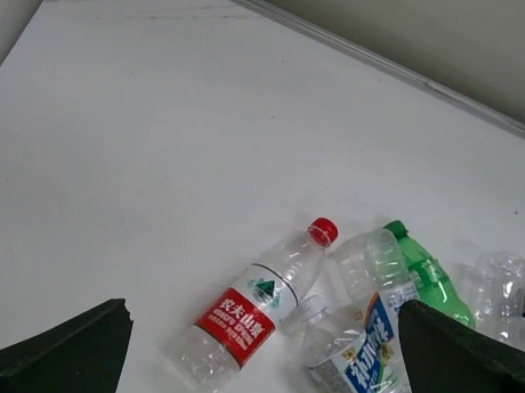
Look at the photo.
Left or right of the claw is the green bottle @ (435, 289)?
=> For the green bottle @ (435, 289), it's right.
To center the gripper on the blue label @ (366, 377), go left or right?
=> For the blue label @ (366, 377), it's right.
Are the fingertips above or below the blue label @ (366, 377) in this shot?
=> The fingertips appear above the blue label @ (366, 377) in the shot.
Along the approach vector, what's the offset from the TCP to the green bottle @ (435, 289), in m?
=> Approx. 0.209 m.
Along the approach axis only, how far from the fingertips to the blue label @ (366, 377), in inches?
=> 4.1 in.
